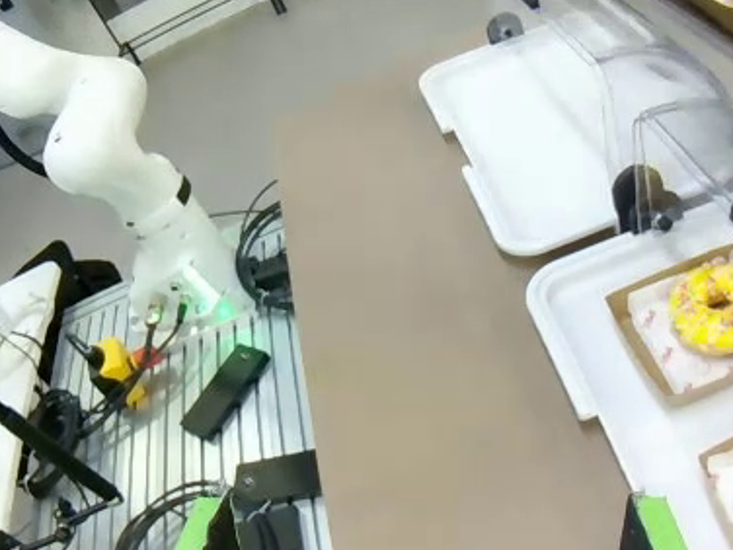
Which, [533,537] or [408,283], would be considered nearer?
[533,537]

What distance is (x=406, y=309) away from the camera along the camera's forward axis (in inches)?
29.59

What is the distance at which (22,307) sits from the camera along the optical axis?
1172 millimetres

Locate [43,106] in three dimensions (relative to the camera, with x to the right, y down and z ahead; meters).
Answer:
(-0.430, -0.228, 0.859)

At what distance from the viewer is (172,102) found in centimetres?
373.4

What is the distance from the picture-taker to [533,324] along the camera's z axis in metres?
0.675

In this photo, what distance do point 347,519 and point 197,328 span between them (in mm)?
554

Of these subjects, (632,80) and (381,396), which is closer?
(632,80)

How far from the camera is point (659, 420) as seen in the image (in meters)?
0.541

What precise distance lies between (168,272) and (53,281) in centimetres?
31.8

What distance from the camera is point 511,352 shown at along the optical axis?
663mm

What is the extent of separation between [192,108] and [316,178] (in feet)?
9.195

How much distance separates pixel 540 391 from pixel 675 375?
0.123m

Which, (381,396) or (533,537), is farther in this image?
(381,396)

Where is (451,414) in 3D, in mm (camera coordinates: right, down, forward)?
(78, 128, 639)

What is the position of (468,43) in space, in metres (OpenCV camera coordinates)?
(0.165, -0.381, 1.111)

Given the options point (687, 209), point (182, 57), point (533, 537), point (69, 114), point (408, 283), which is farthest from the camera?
point (182, 57)

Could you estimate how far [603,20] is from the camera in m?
0.670

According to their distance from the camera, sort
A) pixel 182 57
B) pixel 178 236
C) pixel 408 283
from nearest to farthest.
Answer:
pixel 408 283 → pixel 178 236 → pixel 182 57

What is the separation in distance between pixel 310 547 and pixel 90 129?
58.2 centimetres

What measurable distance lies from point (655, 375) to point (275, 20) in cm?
389.7

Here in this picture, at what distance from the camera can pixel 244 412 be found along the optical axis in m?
0.937

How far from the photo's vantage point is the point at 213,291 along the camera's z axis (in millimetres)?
1077
